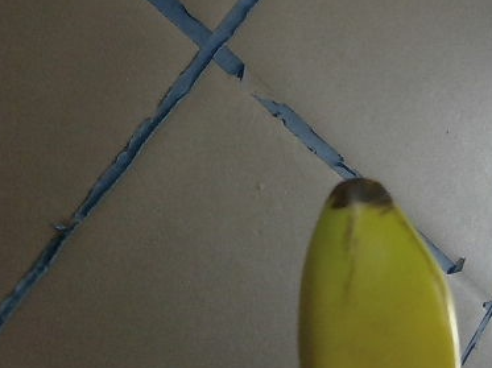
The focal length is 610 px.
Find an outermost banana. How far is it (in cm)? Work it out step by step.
Position in the image: (377, 335)
Edges: (301, 293), (449, 293)
Size in the image = 449 − 301 = 148 px
Physical size ≈ 4.1 cm
Depth = focal length × physical size / size in the image = 610 × 4.1 / 148 = 16.9 cm
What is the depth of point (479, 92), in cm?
47.6
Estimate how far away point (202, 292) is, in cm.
34.3
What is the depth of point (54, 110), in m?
0.268
